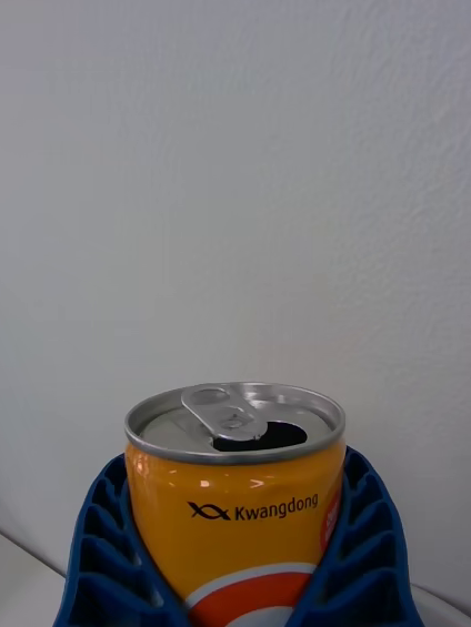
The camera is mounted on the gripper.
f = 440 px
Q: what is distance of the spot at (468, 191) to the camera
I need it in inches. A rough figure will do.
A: 6 in
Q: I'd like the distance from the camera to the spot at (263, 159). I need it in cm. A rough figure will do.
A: 19 cm
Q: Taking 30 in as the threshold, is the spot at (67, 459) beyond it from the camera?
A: nope
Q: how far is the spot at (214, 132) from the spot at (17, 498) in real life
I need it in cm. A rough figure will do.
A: 51 cm
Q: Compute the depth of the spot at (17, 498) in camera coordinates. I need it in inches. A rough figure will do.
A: 21 in
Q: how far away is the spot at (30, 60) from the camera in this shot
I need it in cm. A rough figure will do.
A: 24 cm
